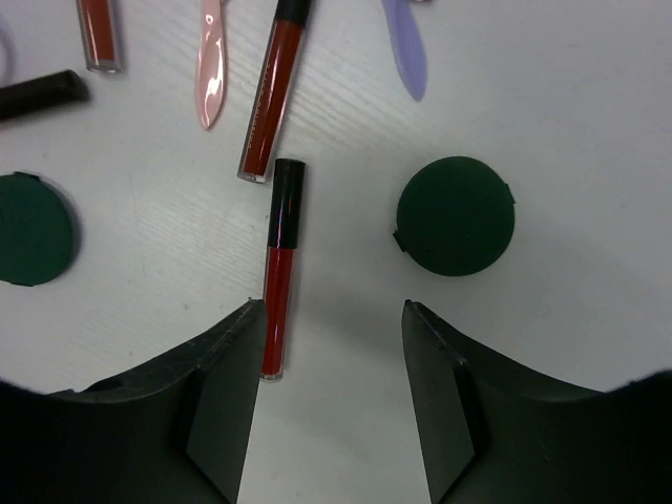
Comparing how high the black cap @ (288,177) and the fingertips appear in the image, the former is higher.
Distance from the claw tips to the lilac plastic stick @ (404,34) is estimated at 12 cm.
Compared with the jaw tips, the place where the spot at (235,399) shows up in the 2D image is lower.
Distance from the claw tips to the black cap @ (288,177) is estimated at 6 cm.
